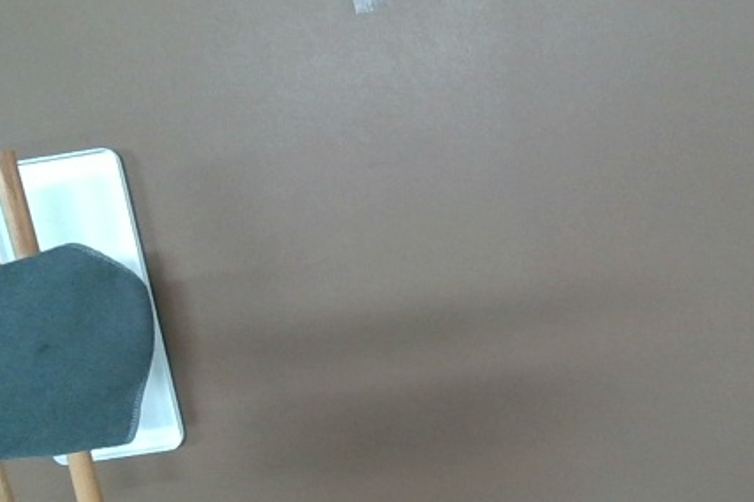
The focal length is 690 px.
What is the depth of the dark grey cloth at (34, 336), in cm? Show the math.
Physical size ~ 12.0 cm
Endpoints: (26, 260), (47, 454)
Size in the image = sqrt((47 - 26)**2 + (454 - 260)**2) = 195 px
Distance = focal length * physical size / size in the image = 690 * 12.0 / 195 = 42.5 cm
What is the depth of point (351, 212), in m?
0.519
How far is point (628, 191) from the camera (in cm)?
51.8
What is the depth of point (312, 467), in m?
0.555
